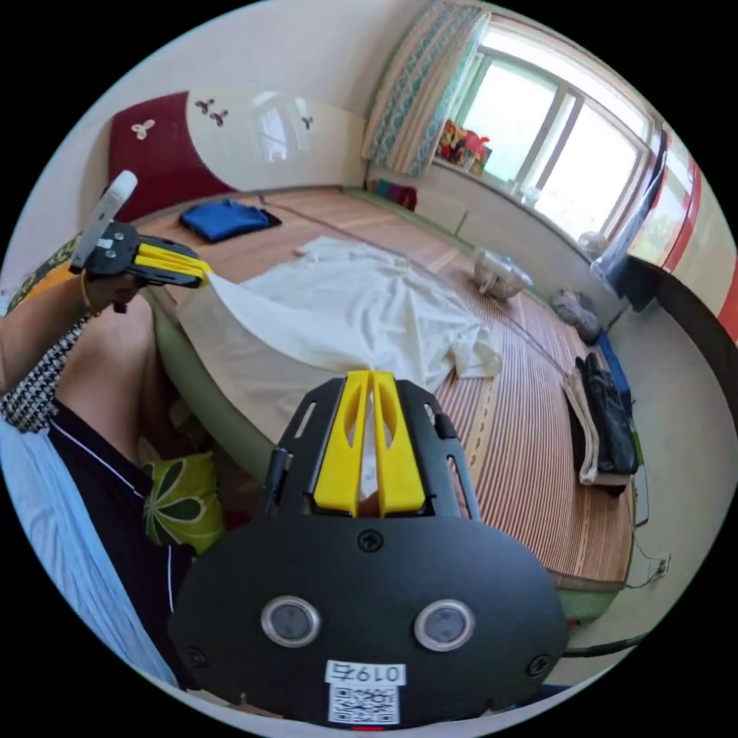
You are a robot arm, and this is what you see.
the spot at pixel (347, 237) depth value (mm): 778
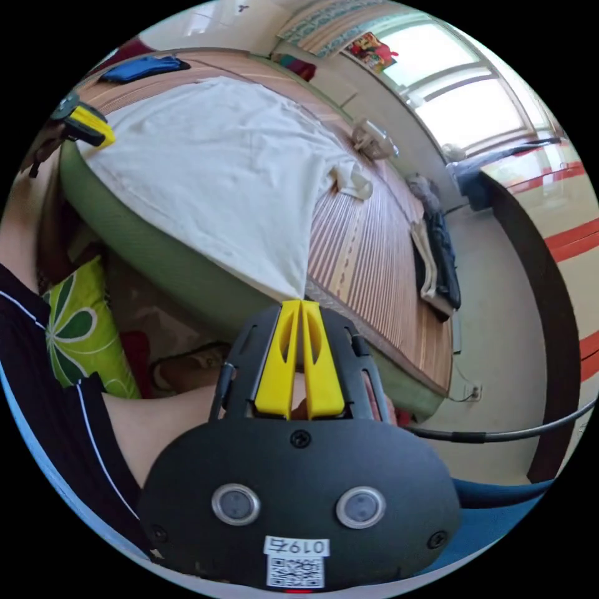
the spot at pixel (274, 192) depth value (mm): 257
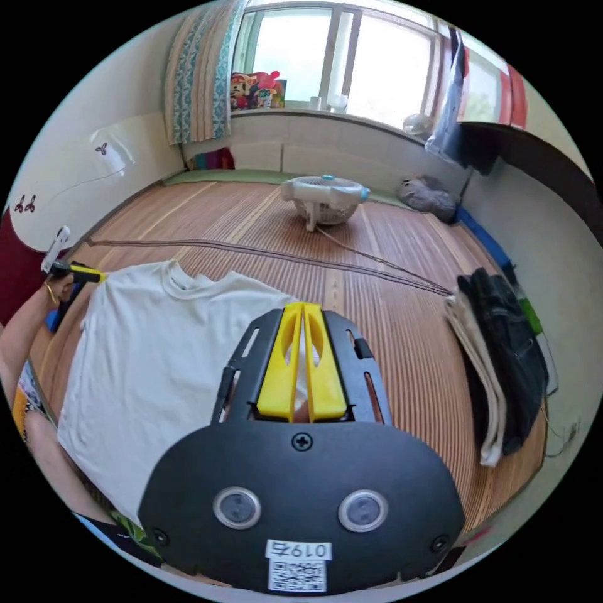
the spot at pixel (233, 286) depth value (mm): 379
